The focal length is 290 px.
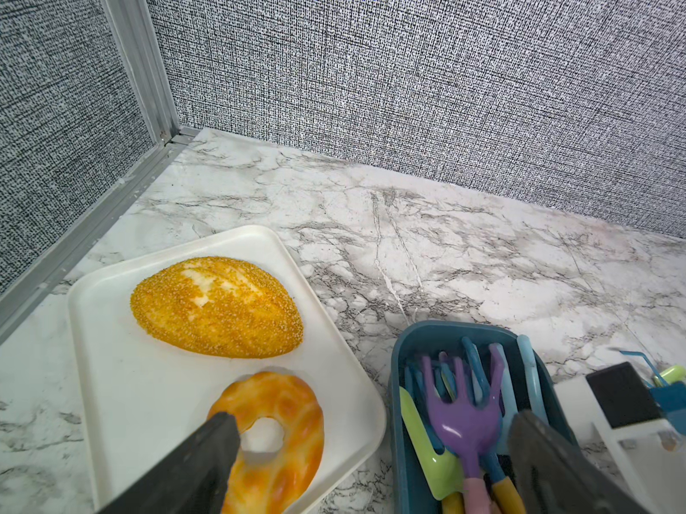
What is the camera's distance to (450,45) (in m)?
0.459

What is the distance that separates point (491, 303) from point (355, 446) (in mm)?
260

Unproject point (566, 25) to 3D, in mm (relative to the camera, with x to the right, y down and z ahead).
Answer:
(345, -335, 418)

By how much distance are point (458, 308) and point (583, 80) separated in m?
0.433

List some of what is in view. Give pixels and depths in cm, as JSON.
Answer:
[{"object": "dark teal storage box", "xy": [446, 329], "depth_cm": 28.9}, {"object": "seeded bread loaf", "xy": [215, 306], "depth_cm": 27.9}, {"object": "white tray", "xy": [125, 391], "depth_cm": 27.6}, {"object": "glazed doughnut", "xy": [277, 435], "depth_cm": 26.4}]

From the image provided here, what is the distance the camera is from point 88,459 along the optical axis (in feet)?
0.777

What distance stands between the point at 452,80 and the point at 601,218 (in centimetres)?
45.4

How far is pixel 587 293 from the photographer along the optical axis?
0.431 m

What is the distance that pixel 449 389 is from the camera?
0.266m

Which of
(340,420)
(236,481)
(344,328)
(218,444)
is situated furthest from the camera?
(344,328)

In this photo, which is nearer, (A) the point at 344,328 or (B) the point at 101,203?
(A) the point at 344,328

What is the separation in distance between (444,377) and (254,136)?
1.737ft

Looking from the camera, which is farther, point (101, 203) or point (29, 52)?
point (101, 203)

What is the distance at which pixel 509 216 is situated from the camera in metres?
0.533

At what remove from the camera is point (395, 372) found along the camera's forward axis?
0.250 m

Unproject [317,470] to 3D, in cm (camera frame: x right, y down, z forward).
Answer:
(-2.0, 16.7, 24.1)

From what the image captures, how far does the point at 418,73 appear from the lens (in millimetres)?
488

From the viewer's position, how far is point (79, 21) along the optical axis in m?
0.416
